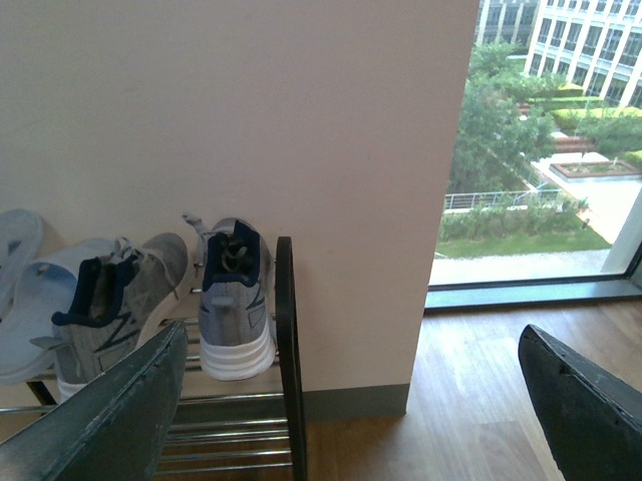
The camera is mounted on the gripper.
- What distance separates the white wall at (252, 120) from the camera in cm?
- 57.8 cm.
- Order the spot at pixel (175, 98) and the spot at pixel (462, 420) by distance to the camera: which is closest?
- The spot at pixel (175, 98).
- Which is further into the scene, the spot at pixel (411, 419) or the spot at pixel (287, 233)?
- The spot at pixel (411, 419).
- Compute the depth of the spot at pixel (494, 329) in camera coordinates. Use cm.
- 120.1 cm.
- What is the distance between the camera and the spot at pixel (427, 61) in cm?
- 54.6 cm.
